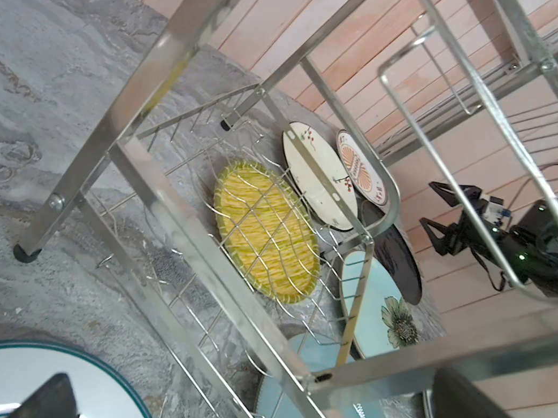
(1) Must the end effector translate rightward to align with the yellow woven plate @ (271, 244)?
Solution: Yes
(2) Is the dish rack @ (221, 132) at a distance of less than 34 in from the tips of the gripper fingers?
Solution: Yes
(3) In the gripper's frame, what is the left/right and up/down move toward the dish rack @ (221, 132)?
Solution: Left 4 cm, down 8 cm
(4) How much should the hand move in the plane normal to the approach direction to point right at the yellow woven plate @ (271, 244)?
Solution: Right 3 cm, down 17 cm
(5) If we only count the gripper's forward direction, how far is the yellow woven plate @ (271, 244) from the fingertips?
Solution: 31 cm
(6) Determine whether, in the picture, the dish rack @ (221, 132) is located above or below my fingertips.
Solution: Above
